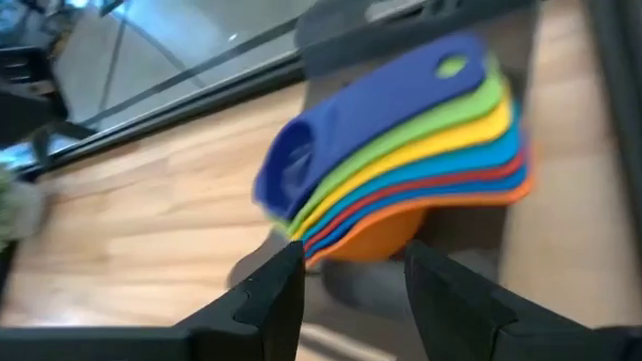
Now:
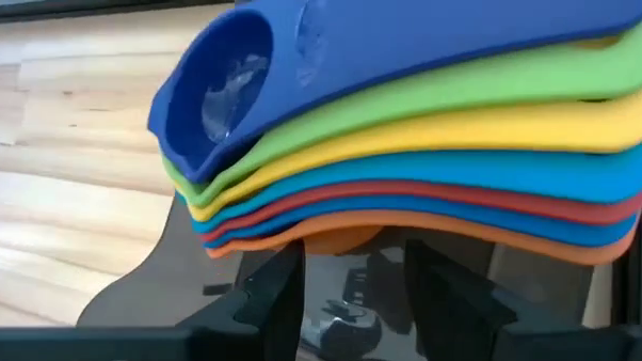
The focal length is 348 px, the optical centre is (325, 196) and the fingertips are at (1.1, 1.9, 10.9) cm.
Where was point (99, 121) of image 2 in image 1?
[224, 183]
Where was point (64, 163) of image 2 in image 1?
[204, 217]
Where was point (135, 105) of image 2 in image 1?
[245, 167]
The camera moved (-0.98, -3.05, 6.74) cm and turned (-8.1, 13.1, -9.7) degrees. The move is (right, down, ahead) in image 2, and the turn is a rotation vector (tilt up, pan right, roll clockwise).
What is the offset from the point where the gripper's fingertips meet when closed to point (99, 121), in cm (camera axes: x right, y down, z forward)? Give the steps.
In image 1: (224, 183)
Lens distortion: small, but the point shifts too little to triangulate reliably
Estimated depth ≈ 25.0 cm
Right of the camera ≈ -16.4 cm
Down from the camera ≈ -5.5 cm
From the fingertips = (right, down, depth) - fingertips = (-16.4, -5.5, 25.0) - (1.1, 1.9, 10.9) = (-17.5, -7.4, 14.1) cm
Is that point where the fingertips would close? no
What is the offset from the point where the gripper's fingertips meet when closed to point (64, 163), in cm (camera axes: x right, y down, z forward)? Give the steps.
In image 1: (204, 217)
Lens distortion: small
Without the rotation = (204, 217) rotated by (8.1, -13.1, 9.7) degrees = (107, 137)
Parallax in x = 107 - 64 = 43 px
Pixels from centre = 107 - 325 = -218 px
Depth = (focal length × move right - pixels from centre × move ahead) / parallax = (348 × (-0.98) - (-218) × 6.74) / 43 = (-341.04 - (-1469.32)) / 43 = 1128.28 / 43 = 26.2 cm
Right of the camera ≈ -19.9 cm
Down from the camera ≈ -2.5 cm
From the fingertips = (right, down, depth) - fingertips = (-19.9, -2.5, 26.2) - (1.1, 1.9, 10.9) = (-21.0, -4.4, 15.3) cm
Is that point where the fingertips would close? no
